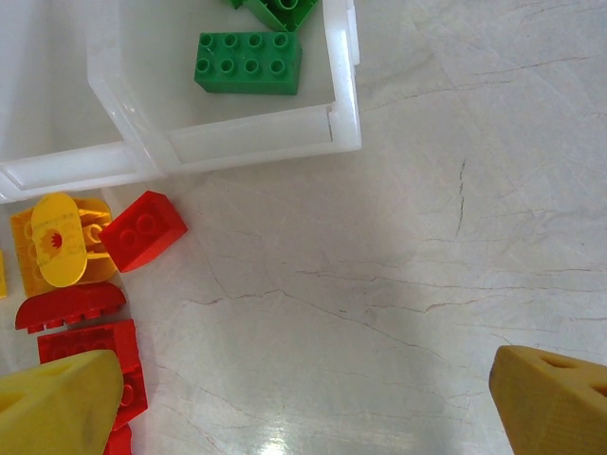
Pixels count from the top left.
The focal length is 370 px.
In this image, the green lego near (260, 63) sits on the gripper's left.
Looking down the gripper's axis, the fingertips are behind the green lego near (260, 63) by 18.0 cm.
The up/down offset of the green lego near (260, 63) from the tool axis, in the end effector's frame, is 6.3 cm up.
